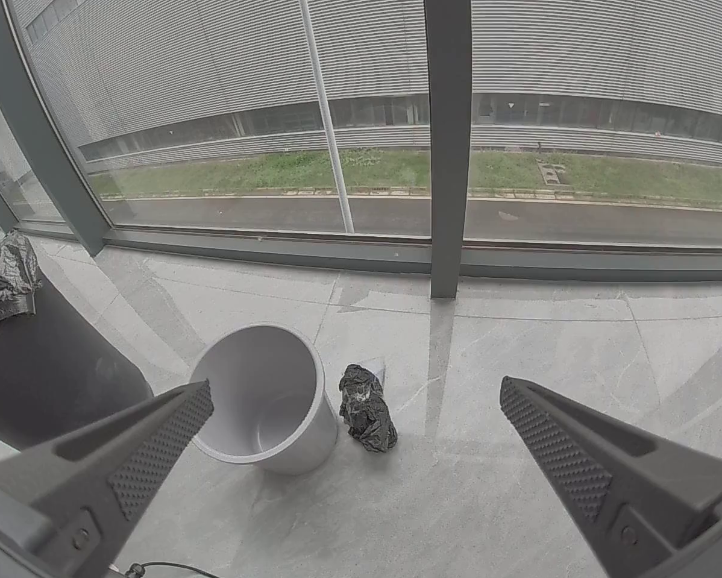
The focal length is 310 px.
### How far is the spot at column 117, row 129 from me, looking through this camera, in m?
Around 0.764 m.

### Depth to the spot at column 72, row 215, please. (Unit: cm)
100.2 cm from the camera.

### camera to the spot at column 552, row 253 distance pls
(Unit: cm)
I'd estimate 77.1 cm.

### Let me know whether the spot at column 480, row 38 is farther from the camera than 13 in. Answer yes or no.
yes

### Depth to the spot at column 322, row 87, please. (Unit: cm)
I'd estimate 57.1 cm.

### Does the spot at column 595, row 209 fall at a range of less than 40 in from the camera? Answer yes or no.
yes

